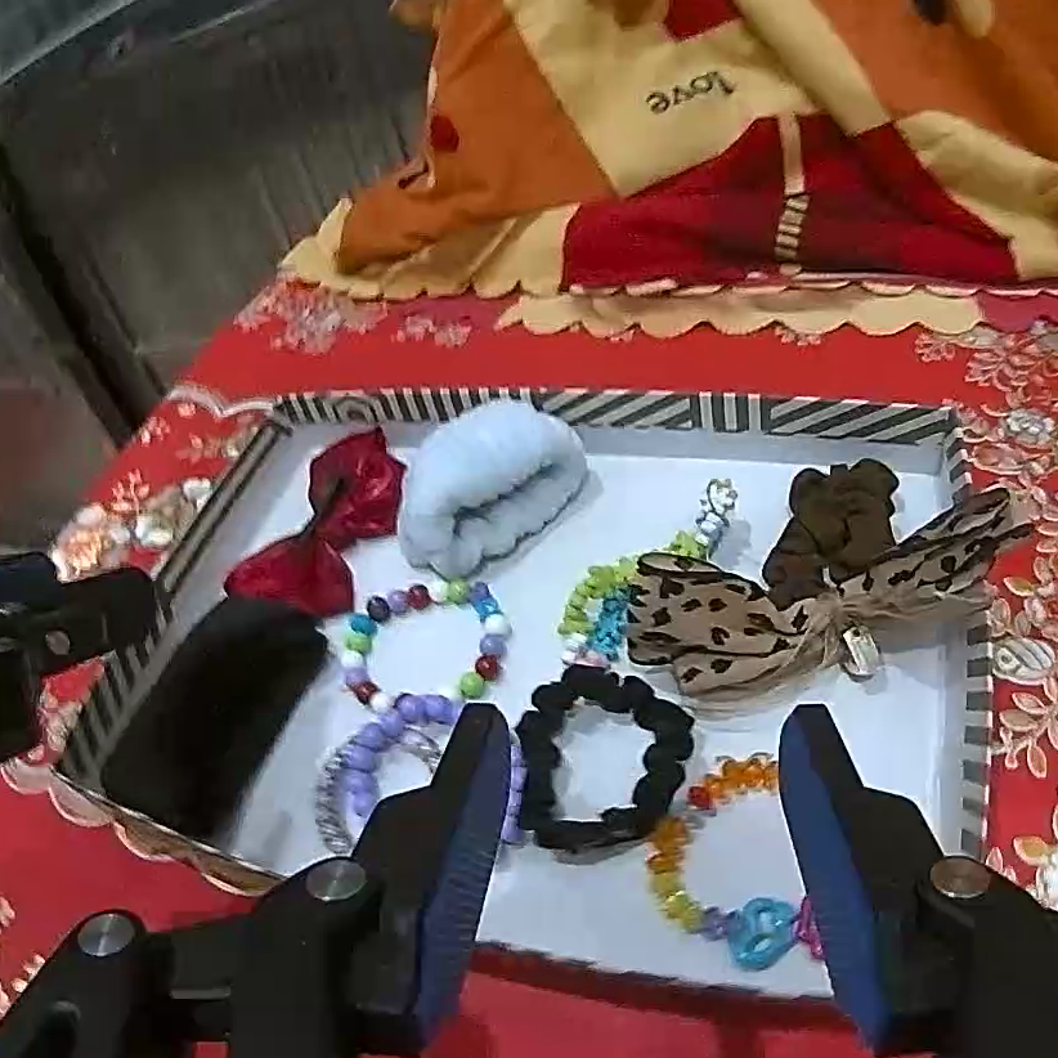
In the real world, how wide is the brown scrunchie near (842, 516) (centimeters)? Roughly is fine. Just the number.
5
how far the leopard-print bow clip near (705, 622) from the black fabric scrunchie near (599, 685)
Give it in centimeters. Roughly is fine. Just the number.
4
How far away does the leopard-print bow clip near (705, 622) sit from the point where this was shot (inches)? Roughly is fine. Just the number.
10
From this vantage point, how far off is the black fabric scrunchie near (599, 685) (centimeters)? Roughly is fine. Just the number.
27
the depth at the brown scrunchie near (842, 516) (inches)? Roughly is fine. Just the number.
11
